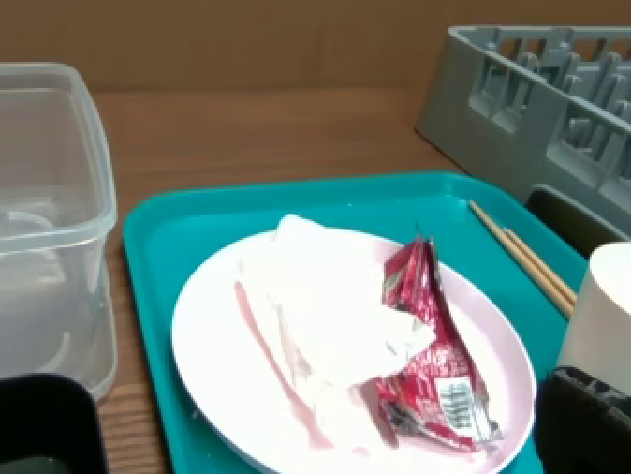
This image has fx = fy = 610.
Which side edge of the frame is the teal plastic serving tray seen at column 191, row 222 farthest from: right or left? Format: JSON
Answer: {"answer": "right"}
Would it be wrong to say the part of the small round pale pink plate seen at column 420, row 473 is in the right half of the picture? Format: JSON
Answer: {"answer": "no"}
